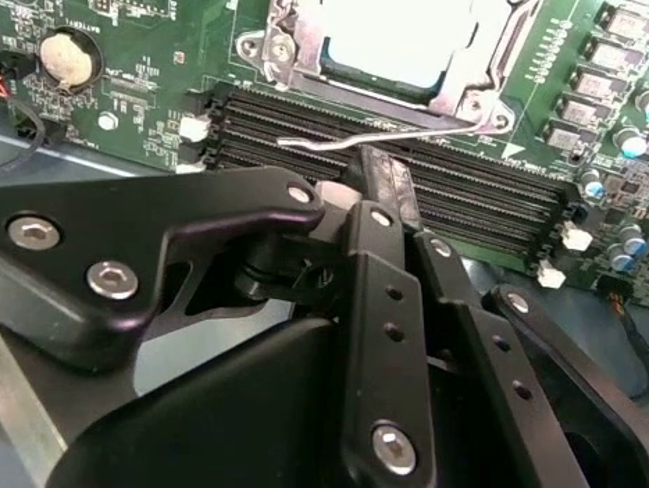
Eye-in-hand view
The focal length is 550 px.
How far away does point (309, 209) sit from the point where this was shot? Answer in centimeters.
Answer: That's 11.4 centimeters.
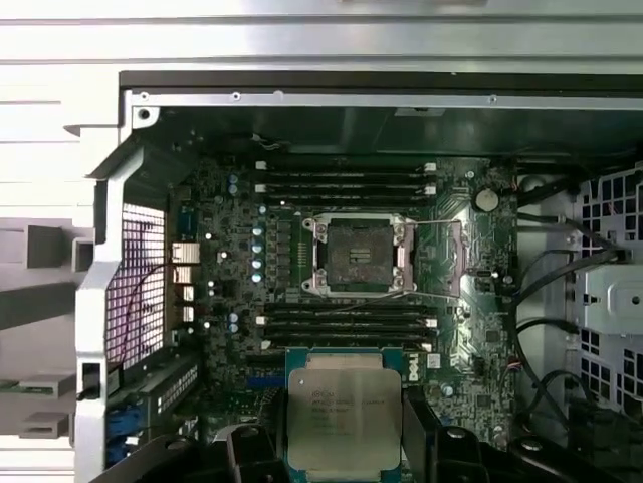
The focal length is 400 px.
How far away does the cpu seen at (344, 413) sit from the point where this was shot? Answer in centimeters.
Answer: That's 14.9 centimeters.
